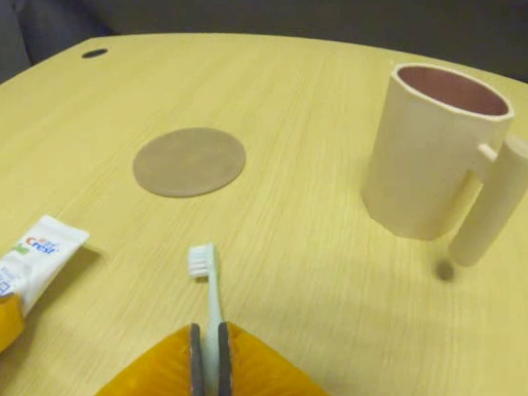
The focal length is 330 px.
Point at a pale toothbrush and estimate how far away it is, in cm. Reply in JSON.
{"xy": [212, 287], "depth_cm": 16.4}
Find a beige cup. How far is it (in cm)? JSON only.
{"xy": [434, 152], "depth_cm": 13.8}
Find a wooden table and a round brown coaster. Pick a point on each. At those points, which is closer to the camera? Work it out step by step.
Wooden table: at (295, 291), depth ~ 16.3 cm
Round brown coaster: at (189, 162), depth ~ 26.2 cm
Depths: 16.3 < 26.2
Answer: wooden table
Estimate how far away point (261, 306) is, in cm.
15.9
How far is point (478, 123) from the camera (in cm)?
11.3
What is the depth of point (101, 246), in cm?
19.9
